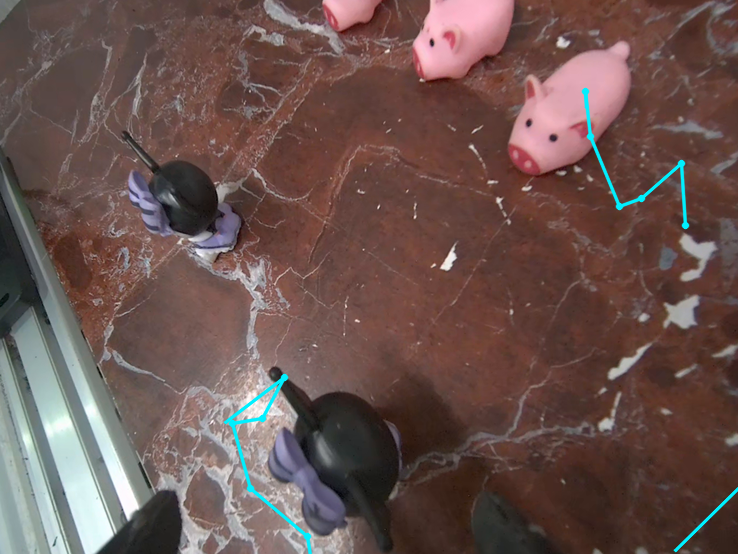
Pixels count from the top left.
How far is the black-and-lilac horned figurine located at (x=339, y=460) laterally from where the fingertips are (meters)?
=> right 0.006
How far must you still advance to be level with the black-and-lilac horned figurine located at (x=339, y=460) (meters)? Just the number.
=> 0.015
